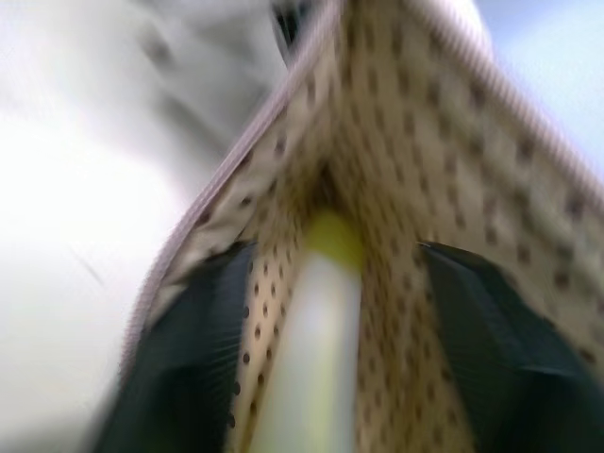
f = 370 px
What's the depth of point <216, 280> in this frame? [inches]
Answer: Somewhere near 3.0 inches.
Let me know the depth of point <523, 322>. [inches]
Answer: 2.7 inches.
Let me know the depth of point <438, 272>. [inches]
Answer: 3.6 inches, roughly.
